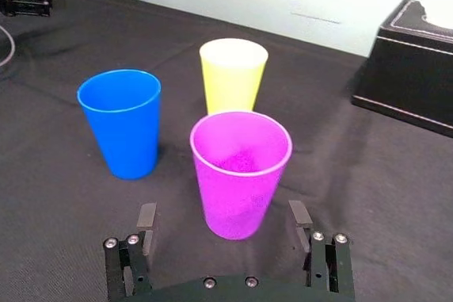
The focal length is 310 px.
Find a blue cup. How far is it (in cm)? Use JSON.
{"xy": [122, 123], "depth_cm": 22.7}
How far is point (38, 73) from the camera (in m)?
0.430
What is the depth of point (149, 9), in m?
0.635
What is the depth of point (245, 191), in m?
0.183
